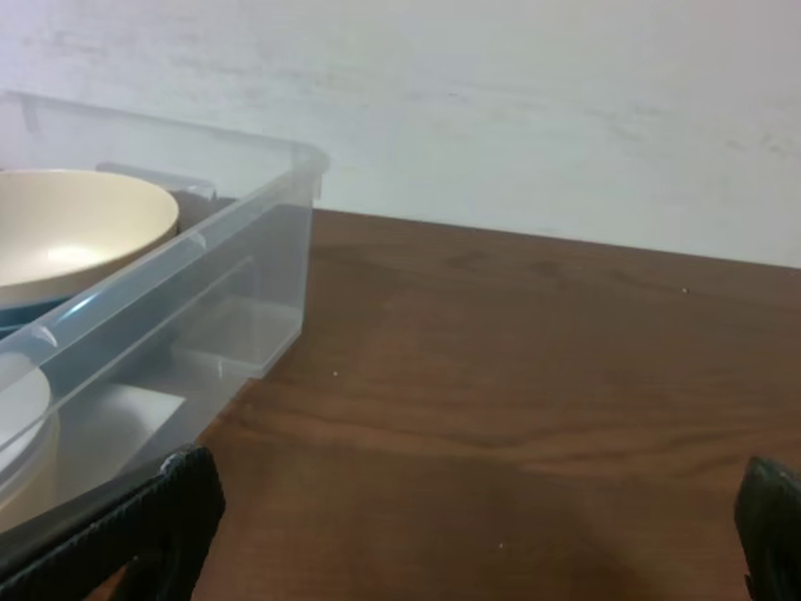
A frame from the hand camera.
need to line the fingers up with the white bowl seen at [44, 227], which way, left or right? Left
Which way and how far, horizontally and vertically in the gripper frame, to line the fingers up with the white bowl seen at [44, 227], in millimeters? 303 millimeters left, 41 millimeters down
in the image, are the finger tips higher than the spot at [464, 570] Yes
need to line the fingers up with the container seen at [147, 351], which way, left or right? Left
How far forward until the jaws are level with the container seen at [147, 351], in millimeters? 136 millimeters
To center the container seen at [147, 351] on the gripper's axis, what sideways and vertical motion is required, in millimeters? 146 millimeters left, 51 millimeters down
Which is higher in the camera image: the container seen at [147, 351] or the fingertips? The container seen at [147, 351]
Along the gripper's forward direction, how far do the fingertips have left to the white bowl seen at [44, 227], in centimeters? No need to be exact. 29 centimeters
